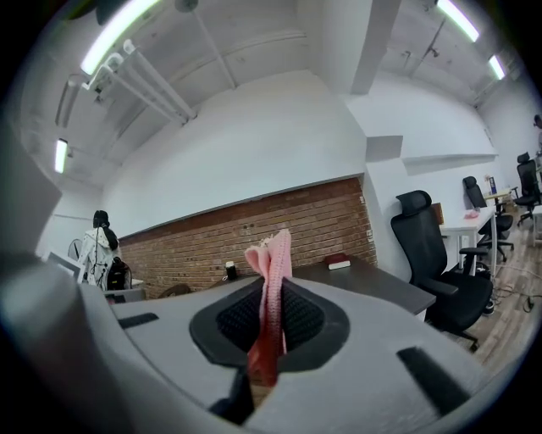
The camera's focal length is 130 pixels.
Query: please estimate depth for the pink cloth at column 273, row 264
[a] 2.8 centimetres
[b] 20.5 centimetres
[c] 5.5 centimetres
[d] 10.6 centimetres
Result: d
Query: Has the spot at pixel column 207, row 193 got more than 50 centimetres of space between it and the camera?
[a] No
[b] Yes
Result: b
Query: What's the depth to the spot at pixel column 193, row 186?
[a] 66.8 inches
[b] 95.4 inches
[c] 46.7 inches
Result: c
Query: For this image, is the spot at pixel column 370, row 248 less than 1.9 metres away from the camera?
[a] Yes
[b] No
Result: a
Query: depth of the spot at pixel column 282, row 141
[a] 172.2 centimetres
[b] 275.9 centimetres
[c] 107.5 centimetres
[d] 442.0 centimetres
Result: c
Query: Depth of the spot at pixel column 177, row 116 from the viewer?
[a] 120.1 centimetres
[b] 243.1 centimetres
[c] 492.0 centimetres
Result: a
